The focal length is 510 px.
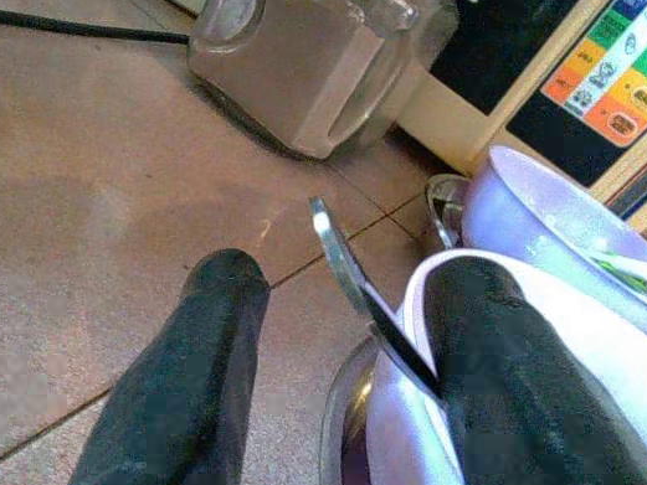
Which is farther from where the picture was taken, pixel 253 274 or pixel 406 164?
pixel 406 164

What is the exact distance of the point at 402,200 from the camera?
13.28 inches

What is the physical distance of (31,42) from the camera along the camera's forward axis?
0.838ft

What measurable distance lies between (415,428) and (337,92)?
0.203 m

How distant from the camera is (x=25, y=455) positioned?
0.384 ft

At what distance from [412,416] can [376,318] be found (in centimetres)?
3.2

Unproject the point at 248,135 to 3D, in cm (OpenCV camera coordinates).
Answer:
(-4.5, -6.4, 30.1)

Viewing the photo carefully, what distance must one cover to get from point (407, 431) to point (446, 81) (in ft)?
1.036

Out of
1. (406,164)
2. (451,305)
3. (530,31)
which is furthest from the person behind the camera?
(406,164)

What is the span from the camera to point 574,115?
0.339 metres

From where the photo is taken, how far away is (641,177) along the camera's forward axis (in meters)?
0.335

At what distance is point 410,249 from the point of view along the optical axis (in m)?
0.292

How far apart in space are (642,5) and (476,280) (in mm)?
312

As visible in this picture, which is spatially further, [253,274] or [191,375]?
[253,274]

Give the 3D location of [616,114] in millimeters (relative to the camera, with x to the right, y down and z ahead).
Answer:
(190, -83, 329)

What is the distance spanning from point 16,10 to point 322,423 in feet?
0.906

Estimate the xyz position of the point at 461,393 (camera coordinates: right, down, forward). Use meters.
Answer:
(0.021, 0.023, 0.074)

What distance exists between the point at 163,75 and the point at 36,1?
84 mm

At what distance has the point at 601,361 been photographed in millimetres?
186

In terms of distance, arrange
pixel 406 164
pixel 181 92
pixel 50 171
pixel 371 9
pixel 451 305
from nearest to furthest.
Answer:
pixel 451 305 → pixel 50 171 → pixel 371 9 → pixel 181 92 → pixel 406 164

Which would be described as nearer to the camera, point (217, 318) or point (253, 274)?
point (217, 318)

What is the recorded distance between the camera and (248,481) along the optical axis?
138 millimetres

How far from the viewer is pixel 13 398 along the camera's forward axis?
125mm
